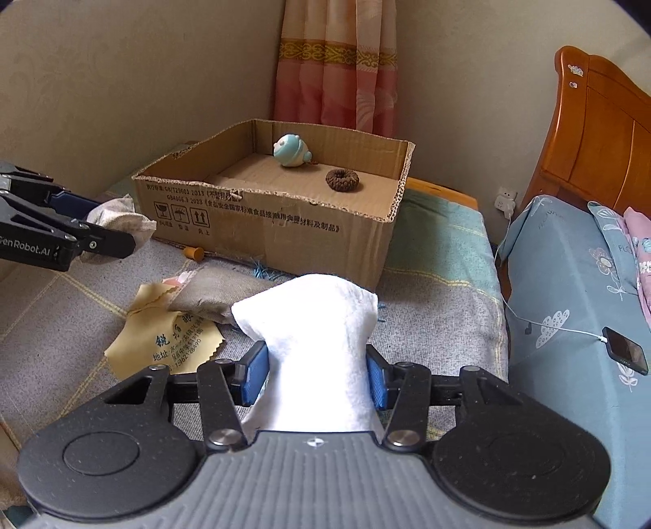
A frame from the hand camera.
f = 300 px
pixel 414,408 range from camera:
6.8 cm
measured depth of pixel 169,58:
40.0 cm
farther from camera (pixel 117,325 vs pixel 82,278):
pixel 82,278
